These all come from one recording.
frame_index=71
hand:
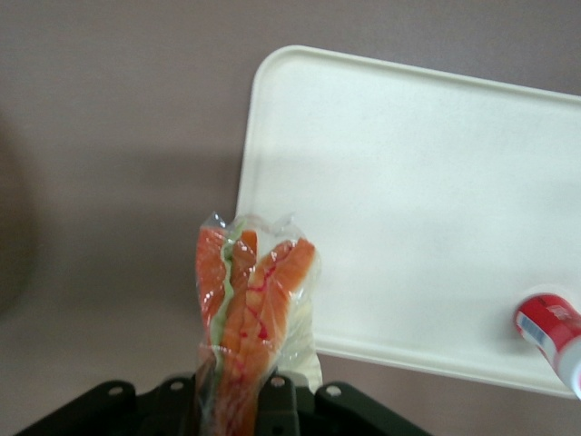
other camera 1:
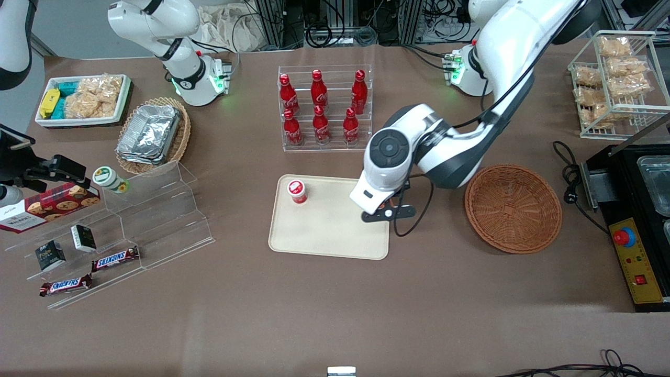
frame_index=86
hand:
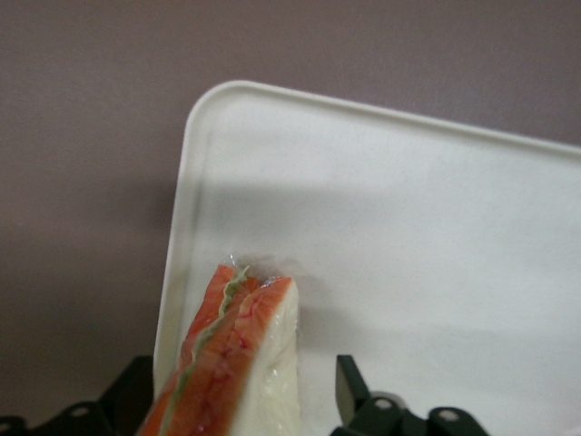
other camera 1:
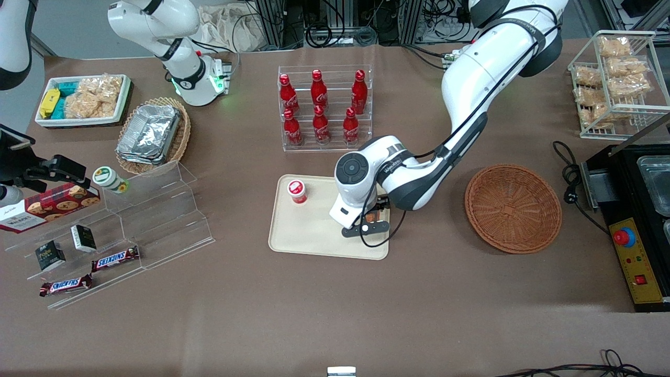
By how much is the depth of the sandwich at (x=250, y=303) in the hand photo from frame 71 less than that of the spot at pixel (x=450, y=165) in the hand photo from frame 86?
2.9 in
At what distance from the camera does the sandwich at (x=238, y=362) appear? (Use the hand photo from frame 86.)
6.0 in
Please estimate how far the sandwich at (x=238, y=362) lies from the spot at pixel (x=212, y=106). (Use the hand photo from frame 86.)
6.1 in
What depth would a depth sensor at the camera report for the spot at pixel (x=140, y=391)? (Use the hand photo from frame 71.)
14.7 in
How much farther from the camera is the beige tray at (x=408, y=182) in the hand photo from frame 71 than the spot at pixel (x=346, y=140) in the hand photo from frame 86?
3.5 in
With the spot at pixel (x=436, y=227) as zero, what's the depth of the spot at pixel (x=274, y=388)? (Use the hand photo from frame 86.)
-1.8 in
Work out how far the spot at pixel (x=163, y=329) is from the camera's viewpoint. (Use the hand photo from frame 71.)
13.9 in
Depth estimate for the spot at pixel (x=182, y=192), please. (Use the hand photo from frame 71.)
12.5 in
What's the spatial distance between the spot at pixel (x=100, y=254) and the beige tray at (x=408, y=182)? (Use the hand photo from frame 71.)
11.6 in
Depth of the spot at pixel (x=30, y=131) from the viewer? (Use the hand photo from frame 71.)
12.2 in
